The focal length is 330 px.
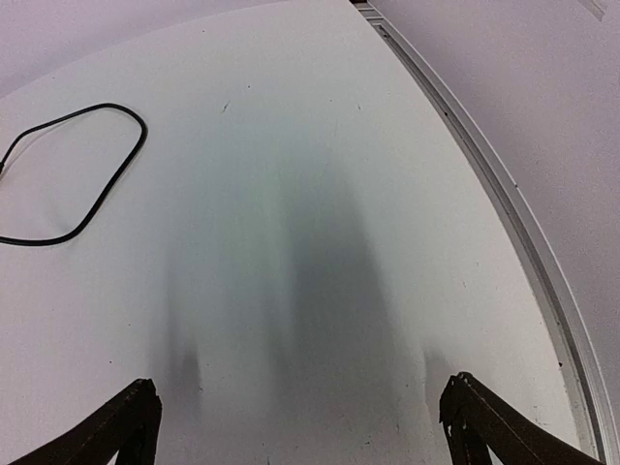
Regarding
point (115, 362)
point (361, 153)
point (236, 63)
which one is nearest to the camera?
point (115, 362)

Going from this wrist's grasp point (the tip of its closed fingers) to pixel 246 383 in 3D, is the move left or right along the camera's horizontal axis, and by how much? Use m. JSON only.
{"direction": "left", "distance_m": 0.022}

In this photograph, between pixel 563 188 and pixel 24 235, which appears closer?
pixel 563 188

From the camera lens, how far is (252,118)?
0.20 m

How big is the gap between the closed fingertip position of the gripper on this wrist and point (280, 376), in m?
0.03

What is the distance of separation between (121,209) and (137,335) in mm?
78

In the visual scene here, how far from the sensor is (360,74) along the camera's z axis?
0.734 ft

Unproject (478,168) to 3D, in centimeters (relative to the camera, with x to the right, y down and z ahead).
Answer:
(11.1, -4.1, 18.8)

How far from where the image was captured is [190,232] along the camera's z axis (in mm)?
162

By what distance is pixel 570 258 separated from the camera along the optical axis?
0.14 metres

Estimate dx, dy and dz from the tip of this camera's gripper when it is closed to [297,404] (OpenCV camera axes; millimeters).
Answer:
(-1, 14, 24)

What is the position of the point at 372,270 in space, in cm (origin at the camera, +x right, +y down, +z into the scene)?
(3.1, 1.7, 14.5)

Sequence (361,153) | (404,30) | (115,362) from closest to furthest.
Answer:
(115,362), (361,153), (404,30)

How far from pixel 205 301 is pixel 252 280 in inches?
0.91

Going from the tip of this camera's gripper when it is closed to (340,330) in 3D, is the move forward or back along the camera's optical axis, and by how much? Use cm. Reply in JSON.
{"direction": "forward", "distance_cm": 3.8}

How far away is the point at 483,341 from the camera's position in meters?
0.12

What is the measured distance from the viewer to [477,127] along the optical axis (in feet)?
0.68

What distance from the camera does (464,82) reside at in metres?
0.21

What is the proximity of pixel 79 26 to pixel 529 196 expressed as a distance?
0.50 m

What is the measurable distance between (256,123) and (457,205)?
12.9 centimetres

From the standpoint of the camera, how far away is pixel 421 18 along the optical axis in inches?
9.45

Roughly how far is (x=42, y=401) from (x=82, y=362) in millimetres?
35

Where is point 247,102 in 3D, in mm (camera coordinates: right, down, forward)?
(-38, -90, 214)

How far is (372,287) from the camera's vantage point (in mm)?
141

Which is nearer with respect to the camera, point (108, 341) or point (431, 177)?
point (108, 341)

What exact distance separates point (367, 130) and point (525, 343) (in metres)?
0.14
